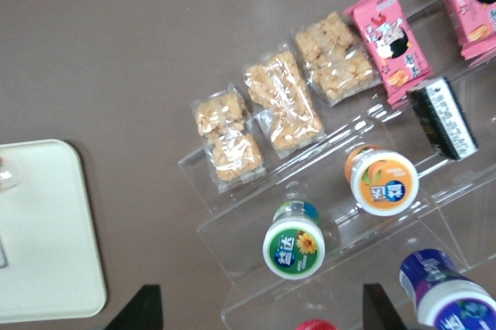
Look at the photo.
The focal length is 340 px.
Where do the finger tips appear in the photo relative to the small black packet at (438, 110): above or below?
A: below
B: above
A: below
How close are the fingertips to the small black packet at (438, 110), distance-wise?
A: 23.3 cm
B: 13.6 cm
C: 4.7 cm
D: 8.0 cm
A: 23.3 cm
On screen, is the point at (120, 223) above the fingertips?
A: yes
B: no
A: yes
